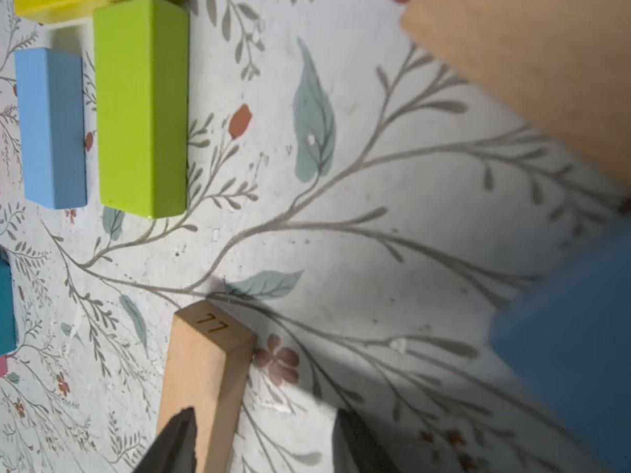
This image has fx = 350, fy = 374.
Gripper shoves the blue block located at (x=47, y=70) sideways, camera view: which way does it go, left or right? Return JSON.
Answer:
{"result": "left"}
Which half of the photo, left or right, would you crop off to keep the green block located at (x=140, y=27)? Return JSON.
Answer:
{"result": "right"}
